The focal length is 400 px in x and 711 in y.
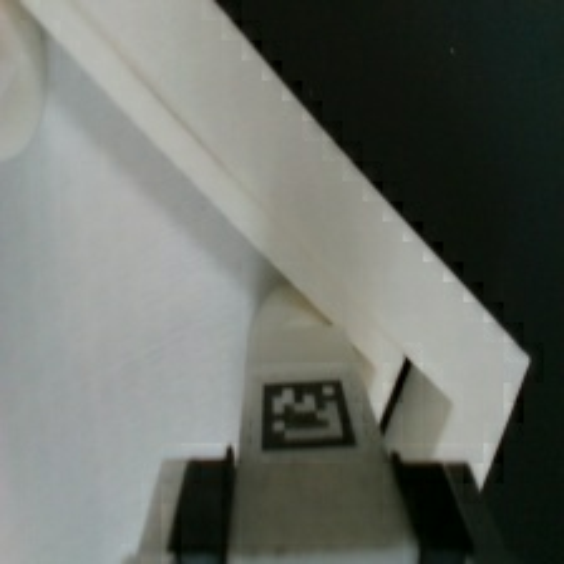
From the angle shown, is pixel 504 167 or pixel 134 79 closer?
pixel 134 79

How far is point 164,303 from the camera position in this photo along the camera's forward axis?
149mm

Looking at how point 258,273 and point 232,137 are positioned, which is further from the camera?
point 258,273

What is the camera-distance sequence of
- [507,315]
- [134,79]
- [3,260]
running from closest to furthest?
[134,79]
[3,260]
[507,315]

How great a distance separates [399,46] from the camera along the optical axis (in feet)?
0.475

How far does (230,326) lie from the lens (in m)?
0.152

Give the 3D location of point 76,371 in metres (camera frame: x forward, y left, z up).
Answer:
(0.149, 0.078, -0.020)

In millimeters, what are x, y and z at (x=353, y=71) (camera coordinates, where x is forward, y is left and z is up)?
(145, -25, 42)

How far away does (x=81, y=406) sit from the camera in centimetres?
15.1

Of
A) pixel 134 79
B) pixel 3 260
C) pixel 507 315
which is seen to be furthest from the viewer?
pixel 507 315

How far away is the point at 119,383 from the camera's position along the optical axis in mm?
151

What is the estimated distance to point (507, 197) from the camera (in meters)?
0.157

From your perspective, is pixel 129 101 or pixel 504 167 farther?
pixel 504 167

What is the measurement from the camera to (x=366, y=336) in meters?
0.130

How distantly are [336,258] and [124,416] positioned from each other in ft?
0.293

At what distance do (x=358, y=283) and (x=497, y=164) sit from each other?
0.228 ft

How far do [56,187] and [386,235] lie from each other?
0.371 feet

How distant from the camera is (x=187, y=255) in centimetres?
14.7

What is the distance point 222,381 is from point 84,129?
0.070 metres

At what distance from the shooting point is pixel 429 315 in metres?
0.131

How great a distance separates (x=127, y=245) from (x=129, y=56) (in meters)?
0.046

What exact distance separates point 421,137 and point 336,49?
38 millimetres

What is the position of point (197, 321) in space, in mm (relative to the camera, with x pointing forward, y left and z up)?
(151, 34, -9)
